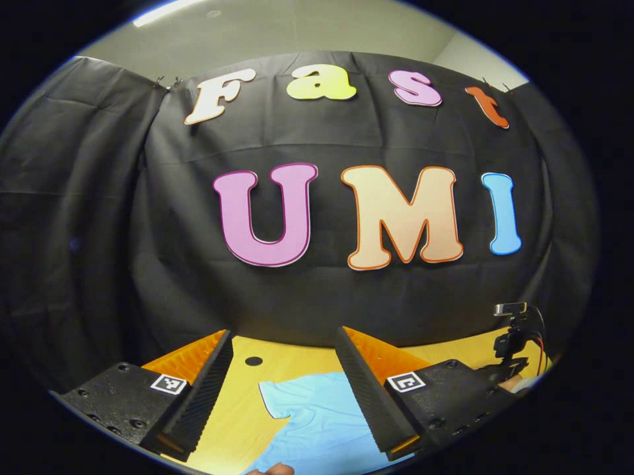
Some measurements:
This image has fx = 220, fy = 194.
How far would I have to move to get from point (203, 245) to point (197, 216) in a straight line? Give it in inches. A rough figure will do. 4
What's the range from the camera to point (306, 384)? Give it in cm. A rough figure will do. 40
